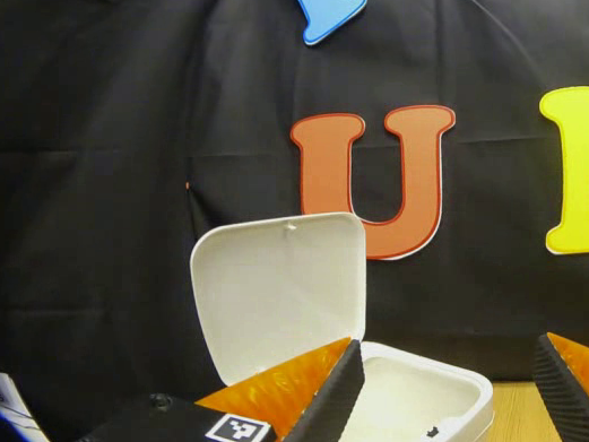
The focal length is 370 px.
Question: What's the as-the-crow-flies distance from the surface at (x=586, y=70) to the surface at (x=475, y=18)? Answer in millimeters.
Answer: 240 millimeters

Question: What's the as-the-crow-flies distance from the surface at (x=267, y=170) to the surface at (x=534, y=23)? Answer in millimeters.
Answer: 613 millimeters

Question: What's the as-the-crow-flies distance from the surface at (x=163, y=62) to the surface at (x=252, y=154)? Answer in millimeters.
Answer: 353 millimeters

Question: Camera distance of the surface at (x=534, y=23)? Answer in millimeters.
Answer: 458 millimeters

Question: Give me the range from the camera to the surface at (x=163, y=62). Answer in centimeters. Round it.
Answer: 75 centimeters

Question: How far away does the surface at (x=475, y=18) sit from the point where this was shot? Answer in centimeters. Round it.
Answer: 51 centimeters

